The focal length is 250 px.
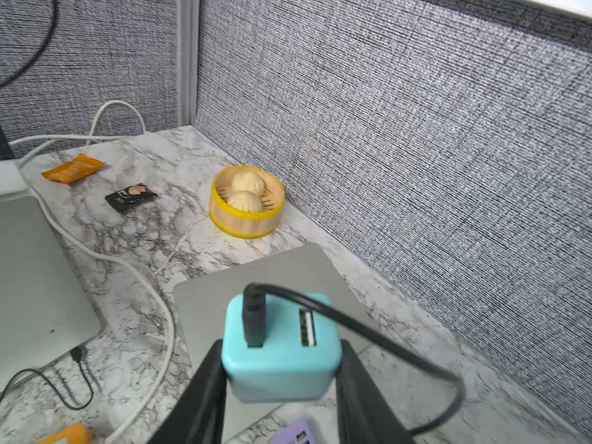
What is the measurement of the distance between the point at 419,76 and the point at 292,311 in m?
0.46

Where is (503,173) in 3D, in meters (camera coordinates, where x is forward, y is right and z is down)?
(0.402, 0.319, -0.071)

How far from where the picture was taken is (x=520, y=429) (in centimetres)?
42.8

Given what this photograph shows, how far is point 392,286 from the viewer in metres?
0.54

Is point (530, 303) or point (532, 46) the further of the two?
point (530, 303)

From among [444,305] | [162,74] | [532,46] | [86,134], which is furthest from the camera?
[162,74]

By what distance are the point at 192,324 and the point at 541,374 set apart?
61.2cm

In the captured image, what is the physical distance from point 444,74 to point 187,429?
501 millimetres

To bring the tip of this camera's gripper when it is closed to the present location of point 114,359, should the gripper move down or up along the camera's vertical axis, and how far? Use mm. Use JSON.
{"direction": "down", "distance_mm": 122}

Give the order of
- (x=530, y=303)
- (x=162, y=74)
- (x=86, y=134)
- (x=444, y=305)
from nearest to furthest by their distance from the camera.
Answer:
1. (x=530, y=303)
2. (x=444, y=305)
3. (x=86, y=134)
4. (x=162, y=74)

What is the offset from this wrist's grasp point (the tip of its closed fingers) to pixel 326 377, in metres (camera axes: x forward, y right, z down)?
(-0.010, 0.015, 0.001)

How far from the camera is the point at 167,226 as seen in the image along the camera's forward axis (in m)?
0.49

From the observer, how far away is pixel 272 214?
1.694 ft

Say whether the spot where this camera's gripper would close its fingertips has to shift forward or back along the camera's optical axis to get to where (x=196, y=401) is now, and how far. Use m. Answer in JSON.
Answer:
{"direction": "back", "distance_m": 0.029}

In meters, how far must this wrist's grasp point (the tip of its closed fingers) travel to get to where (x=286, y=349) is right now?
0.02

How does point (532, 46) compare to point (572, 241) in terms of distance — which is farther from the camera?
point (572, 241)

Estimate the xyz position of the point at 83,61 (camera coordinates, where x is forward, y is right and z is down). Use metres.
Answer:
(0.528, -0.482, -0.338)

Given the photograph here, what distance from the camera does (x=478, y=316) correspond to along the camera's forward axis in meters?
0.50

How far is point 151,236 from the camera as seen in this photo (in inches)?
18.15

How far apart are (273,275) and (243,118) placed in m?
0.42

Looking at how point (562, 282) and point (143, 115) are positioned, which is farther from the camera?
point (143, 115)

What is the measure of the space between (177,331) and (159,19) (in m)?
0.69

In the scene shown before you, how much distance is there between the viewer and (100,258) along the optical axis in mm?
400

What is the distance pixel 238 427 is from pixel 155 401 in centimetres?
10.9

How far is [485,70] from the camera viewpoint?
37.1cm

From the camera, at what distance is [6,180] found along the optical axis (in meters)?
0.15

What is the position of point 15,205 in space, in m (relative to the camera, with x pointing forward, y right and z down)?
(0.154, -0.186, -0.010)
